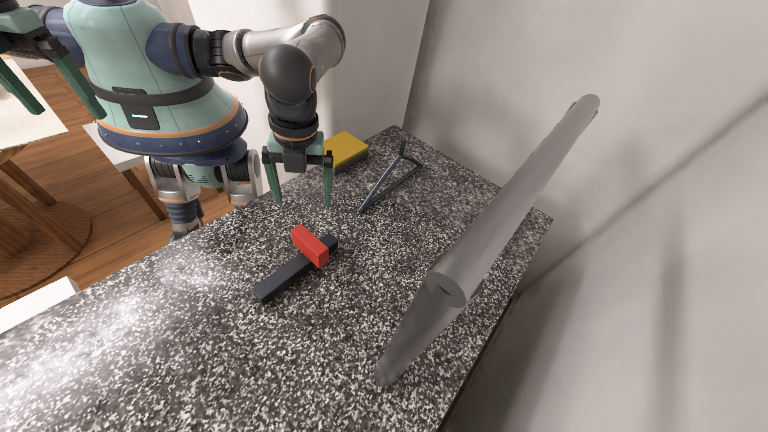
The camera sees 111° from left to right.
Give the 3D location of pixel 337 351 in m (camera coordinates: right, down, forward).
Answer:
(-0.095, 0.277, 0.553)

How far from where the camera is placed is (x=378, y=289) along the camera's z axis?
0.653 m

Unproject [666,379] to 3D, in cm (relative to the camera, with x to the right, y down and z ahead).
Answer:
(46.0, 26.6, 44.0)

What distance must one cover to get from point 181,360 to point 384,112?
1139 mm

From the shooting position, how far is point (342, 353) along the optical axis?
0.552 meters

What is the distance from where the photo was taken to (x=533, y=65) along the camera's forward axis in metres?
1.026

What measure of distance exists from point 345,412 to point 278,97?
20.91 inches

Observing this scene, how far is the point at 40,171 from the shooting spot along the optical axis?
6.084 ft

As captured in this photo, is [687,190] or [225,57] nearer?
[225,57]

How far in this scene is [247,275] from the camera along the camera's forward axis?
62.9 cm

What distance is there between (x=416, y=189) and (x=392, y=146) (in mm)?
237

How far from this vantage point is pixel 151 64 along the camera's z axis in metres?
0.636

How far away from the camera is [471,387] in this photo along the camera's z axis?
4.290ft

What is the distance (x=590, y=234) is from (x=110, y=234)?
2.617 m

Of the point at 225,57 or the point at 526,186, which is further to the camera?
the point at 225,57

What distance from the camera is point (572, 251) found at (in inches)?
51.78

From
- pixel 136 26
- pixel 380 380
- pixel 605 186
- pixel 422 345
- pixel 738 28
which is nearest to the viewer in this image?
pixel 422 345

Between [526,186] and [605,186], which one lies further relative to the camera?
[605,186]

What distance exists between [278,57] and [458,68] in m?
1.118

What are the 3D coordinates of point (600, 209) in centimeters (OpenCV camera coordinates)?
(91.1, -2.7, 113.7)

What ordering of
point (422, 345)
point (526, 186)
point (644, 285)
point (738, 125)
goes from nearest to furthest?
point (526, 186), point (422, 345), point (644, 285), point (738, 125)

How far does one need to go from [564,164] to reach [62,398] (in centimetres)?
155.4

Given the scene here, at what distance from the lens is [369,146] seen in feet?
3.333
